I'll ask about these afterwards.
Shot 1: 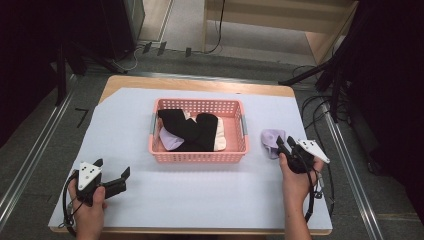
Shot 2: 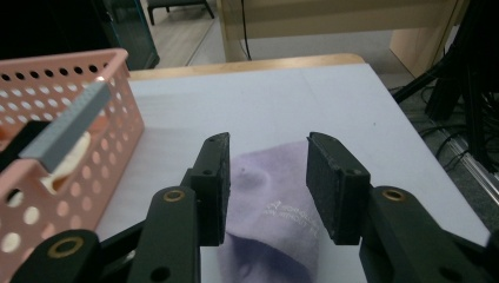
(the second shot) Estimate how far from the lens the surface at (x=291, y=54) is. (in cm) approx. 203.9 centimetres
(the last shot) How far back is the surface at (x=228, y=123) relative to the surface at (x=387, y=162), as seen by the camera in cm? approx. 6.2 centimetres
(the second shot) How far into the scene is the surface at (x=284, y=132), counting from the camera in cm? approx. 24.9 centimetres
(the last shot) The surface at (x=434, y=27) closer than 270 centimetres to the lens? yes
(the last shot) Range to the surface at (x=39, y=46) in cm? approx. 119.6 centimetres
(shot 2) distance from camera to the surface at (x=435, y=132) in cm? approx. 119.1 centimetres
